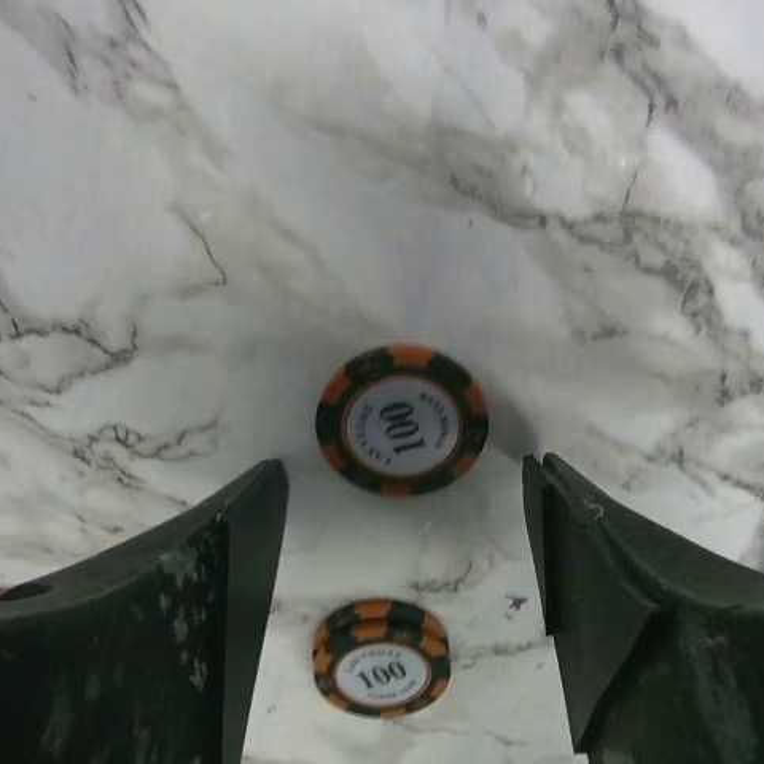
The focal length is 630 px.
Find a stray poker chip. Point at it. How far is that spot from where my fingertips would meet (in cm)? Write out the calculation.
Where the fingertips would meet: pixel (411, 468), depth ≈ 14.9 cm
Stray poker chip: pixel (401, 420), depth ≈ 14.6 cm
Forward = object depth − fingertip depth = 14.6 − 14.9 = -0.3 cm
Right of the fingertips ≈ -0.2 cm
Down from the fingertips ≈ -1.1 cm
Total distance = √(forward² + right² + down²) = √((-0.3)² + (-0.2)² + (-1.1)²) = 1.2 cm
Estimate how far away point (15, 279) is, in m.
0.126
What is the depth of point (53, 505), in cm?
15.3
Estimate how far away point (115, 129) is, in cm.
11.4
